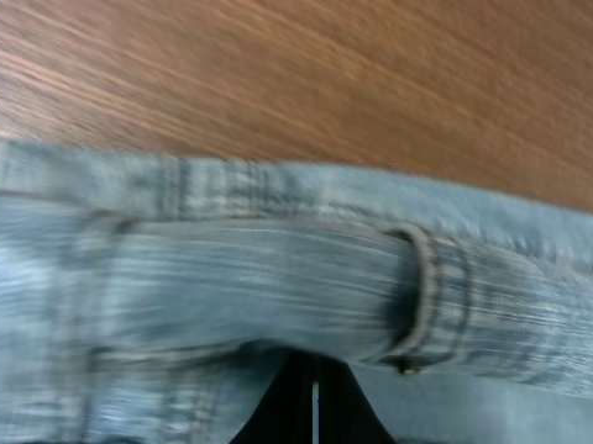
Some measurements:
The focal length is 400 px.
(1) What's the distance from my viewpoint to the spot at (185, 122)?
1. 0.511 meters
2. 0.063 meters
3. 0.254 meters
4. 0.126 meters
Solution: 4
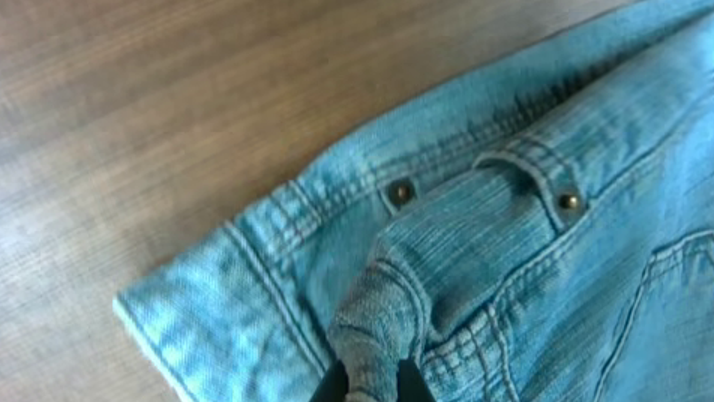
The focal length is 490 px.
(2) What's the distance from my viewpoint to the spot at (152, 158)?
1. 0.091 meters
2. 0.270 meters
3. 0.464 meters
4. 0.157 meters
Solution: 4
